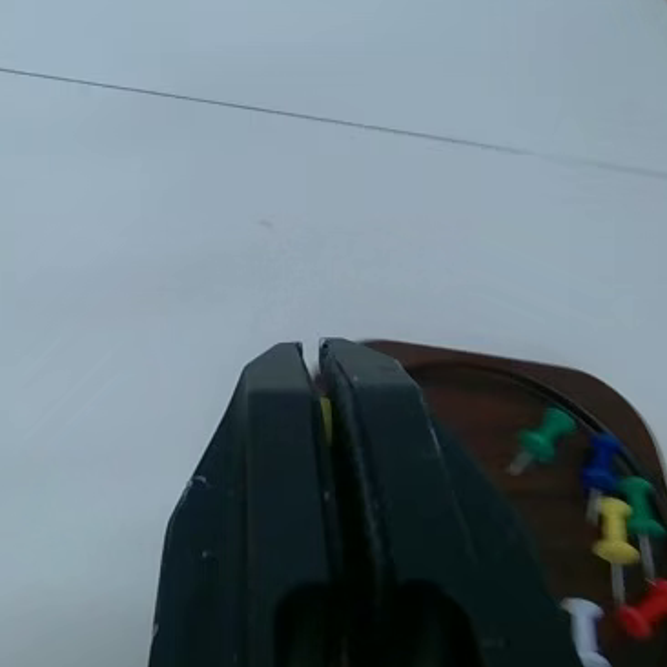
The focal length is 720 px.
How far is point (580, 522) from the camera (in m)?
0.17
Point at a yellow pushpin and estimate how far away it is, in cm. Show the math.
Position in the image: (615, 547)
Endpoints: (615, 500), (615, 602)
Size in pixels = 602 - 500 = 102 px
True size ≈ 2.4 cm
Distance from the camera = focal length * true size / size in pixels = 720 * 2.4 / 102 = 16.9 cm
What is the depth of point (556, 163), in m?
0.27
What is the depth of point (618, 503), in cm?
17.4
